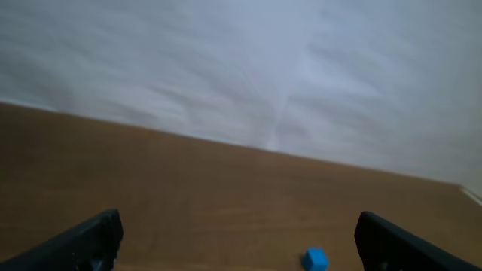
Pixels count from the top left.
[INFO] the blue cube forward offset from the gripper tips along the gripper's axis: 7.0 inches
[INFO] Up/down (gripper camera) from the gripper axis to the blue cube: down
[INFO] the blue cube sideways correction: 4.5 inches right
